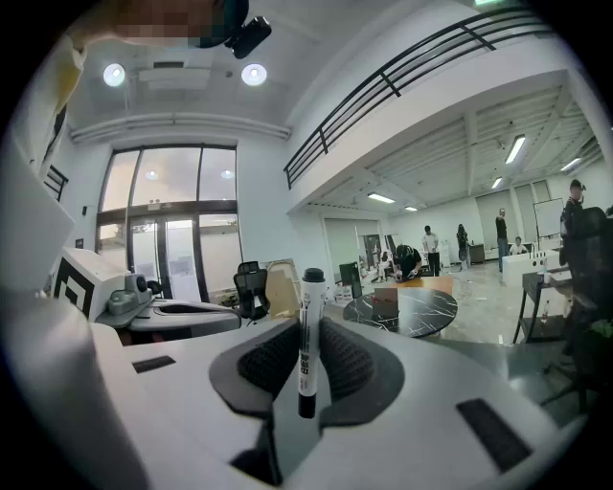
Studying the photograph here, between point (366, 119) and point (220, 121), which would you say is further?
point (220, 121)

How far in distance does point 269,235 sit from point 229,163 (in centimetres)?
255.5

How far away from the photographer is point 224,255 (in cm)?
337.5

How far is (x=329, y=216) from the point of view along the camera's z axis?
4935mm

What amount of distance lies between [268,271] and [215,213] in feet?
6.722

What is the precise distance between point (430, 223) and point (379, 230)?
2.411 metres

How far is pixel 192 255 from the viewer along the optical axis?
2.970m

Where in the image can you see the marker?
(308, 340)

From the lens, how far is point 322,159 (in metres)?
2.589

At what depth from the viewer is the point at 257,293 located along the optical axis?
2.260 m

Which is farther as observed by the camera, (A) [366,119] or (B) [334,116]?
(B) [334,116]

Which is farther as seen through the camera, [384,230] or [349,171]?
[384,230]

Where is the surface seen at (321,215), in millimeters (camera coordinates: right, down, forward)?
(441, -971, 4752)

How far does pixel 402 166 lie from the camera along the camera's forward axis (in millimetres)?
2636

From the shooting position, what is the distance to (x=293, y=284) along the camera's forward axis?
3641 millimetres

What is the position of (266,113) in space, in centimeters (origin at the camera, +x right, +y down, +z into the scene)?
(-122.8, -391.9, 334.9)

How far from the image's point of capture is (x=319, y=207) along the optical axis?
4744 millimetres

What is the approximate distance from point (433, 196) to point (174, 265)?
893.8 cm
